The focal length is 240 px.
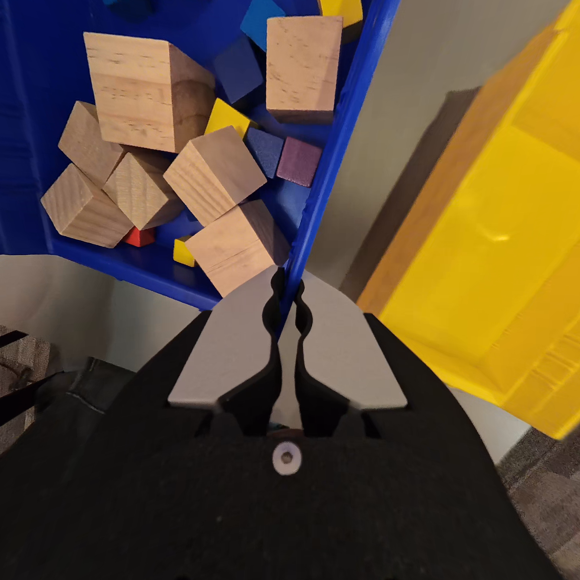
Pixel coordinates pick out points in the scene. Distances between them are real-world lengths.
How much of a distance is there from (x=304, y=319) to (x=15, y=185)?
0.222m

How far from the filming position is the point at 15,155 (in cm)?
16.2

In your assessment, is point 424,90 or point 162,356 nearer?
point 162,356

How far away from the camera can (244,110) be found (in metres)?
0.166

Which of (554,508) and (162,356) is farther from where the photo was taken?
(554,508)

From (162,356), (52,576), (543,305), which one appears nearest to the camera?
(52,576)

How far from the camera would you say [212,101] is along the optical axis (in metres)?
0.167

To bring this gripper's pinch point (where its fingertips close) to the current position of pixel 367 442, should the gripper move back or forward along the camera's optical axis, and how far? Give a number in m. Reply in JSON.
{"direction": "back", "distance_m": 0.091}

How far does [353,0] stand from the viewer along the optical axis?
0.127 meters

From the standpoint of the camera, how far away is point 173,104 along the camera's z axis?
0.134 meters

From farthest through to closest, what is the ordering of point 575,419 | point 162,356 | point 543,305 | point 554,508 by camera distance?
point 554,508, point 543,305, point 575,419, point 162,356

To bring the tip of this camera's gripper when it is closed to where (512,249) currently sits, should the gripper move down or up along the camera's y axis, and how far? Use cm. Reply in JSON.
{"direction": "up", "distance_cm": 3.7}

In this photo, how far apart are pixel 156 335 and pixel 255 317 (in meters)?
0.300

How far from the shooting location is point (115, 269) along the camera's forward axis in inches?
7.36

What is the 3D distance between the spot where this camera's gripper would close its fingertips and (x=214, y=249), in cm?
5.5

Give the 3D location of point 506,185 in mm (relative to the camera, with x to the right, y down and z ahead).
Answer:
(231, -112, 259)

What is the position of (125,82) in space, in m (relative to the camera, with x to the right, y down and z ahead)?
(-0.090, -0.113, 0.133)

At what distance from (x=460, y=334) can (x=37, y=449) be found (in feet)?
2.168

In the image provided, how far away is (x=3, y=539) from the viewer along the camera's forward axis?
1.071 ft

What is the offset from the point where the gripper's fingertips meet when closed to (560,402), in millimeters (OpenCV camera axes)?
(260, 118, 90)

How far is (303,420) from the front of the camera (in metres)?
0.323

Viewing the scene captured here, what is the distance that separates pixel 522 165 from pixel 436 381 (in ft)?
1.030

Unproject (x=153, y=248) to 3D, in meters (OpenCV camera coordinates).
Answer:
(-0.121, -0.037, 0.216)

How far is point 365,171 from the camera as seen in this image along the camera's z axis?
10.35 inches

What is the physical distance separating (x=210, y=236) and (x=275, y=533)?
147mm

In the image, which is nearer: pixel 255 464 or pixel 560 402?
pixel 255 464

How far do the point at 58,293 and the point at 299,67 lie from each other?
15.11 inches
